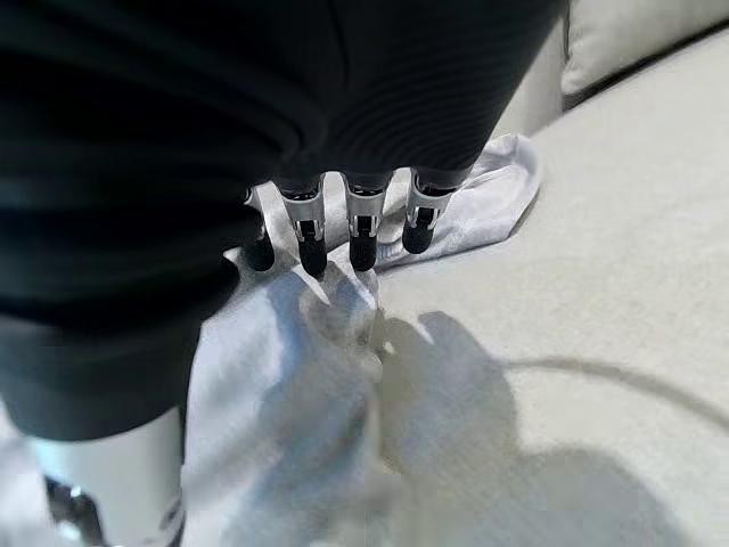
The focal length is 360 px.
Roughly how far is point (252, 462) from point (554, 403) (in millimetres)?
122

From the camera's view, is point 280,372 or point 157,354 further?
point 280,372

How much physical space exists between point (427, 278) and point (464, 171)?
12.2 cm

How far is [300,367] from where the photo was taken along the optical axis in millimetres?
165

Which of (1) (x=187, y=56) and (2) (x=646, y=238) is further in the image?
(2) (x=646, y=238)

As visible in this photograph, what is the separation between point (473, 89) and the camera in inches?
2.68

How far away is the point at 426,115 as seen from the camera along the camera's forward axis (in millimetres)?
74

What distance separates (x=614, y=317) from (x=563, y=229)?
0.076 meters

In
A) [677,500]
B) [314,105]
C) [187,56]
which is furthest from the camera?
[677,500]

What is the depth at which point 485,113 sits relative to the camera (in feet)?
0.249

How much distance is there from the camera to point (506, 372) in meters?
0.159

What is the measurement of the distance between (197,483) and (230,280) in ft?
0.365

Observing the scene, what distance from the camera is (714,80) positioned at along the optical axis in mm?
309

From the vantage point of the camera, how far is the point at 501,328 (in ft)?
0.581

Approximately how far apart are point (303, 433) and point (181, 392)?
86mm

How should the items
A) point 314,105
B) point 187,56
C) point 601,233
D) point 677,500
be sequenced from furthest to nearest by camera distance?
point 601,233 → point 677,500 → point 314,105 → point 187,56

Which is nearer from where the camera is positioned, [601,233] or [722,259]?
[722,259]

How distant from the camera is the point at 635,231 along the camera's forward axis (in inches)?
7.88

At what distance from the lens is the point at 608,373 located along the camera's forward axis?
5.86 inches

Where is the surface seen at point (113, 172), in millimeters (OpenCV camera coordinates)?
(-28, -14, 43)

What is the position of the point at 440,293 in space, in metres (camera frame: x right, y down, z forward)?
(0.053, 0.001, 0.207)

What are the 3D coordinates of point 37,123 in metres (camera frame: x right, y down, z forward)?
(-0.033, -0.018, 0.038)
